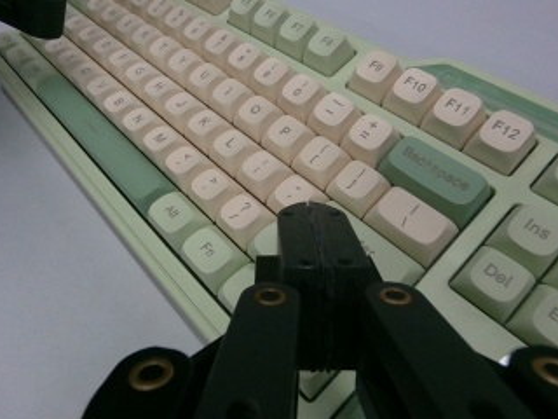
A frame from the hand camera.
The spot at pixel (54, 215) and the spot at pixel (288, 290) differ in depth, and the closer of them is the spot at pixel (288, 290).
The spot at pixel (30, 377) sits one hundred fifty-one millimetres from the camera.
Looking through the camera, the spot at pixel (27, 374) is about one hundred fifty-two millimetres away.
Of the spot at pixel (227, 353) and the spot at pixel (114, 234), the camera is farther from the spot at pixel (114, 234).
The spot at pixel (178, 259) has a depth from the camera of one hundred forty-four millimetres.
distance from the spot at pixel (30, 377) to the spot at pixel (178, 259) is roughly eighty millimetres
